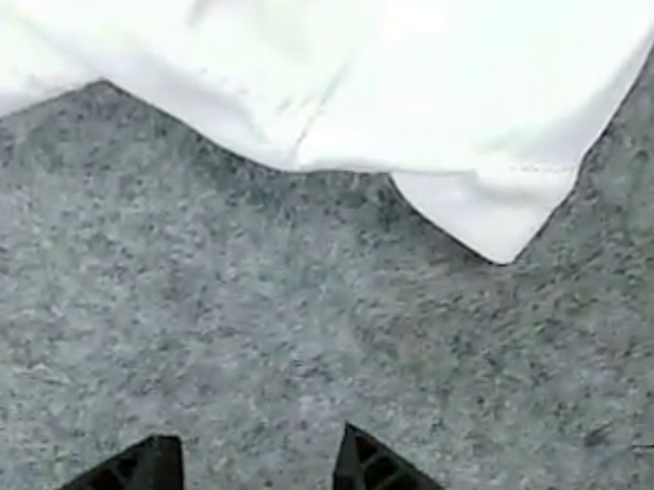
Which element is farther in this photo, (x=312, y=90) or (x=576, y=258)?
(x=576, y=258)

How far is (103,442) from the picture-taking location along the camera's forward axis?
0.604 feet

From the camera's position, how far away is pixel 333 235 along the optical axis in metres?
0.172

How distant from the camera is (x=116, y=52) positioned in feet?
0.379

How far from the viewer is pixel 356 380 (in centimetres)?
18.3

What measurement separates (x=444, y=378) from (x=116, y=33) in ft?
0.326

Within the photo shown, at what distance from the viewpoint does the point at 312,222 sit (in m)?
0.171

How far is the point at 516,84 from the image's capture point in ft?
0.449

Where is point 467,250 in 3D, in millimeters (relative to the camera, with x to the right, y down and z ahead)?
(25, 1, 175)

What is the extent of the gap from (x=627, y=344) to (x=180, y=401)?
8.4 centimetres

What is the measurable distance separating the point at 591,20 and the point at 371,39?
0.100 feet

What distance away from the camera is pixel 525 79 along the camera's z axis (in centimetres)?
13.7

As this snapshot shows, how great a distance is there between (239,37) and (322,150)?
0.070ft

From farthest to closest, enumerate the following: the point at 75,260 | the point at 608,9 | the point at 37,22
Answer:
1. the point at 75,260
2. the point at 608,9
3. the point at 37,22

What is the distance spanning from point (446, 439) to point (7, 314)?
8.7 centimetres

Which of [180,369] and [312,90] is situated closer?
[312,90]

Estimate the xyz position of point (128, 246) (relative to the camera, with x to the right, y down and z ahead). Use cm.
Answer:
(-3.5, 0.0, 16.9)

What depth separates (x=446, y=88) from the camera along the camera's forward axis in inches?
5.28

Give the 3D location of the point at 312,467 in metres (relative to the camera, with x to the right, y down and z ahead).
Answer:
(-0.003, 0.044, 0.191)

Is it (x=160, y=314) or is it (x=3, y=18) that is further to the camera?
(x=160, y=314)

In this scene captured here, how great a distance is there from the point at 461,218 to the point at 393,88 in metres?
0.029

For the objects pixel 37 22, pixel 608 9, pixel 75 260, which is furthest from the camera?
pixel 75 260

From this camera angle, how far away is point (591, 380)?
0.625 ft
